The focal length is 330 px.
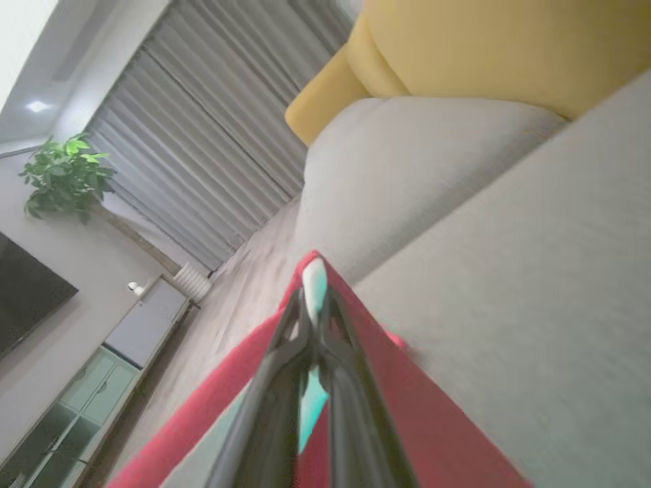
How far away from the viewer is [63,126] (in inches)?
133.62

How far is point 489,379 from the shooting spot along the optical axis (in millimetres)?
190

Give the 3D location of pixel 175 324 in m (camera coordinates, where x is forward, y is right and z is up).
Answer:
(2.810, -1.307, -0.705)

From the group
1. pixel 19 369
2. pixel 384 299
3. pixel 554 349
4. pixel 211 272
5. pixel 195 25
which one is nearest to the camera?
pixel 554 349

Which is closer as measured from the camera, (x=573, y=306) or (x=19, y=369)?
(x=573, y=306)

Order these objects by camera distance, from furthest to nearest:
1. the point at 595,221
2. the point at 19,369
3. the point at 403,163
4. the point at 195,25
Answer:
the point at 195,25 > the point at 19,369 > the point at 403,163 > the point at 595,221

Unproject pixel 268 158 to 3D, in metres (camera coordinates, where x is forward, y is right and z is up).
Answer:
(3.665, -0.612, 0.910)

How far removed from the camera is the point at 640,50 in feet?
1.307

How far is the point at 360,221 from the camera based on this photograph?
24.03 inches

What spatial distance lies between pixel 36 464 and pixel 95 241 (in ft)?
6.620

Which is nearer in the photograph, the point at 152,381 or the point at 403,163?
the point at 403,163

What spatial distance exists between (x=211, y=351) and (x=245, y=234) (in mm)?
2172

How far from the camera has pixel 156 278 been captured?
2.990 meters

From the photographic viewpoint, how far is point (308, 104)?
2.649m

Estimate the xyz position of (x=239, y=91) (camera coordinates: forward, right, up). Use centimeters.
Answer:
(339.4, -85.1, 150.7)

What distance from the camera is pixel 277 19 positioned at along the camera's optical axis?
3.182 meters

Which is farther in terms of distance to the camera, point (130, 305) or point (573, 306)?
point (130, 305)

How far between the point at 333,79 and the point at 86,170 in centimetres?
230.0

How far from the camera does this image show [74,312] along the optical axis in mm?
2432

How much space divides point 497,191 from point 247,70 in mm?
3527

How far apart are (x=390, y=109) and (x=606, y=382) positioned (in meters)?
1.171

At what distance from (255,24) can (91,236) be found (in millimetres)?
2480

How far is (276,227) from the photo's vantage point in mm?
3272
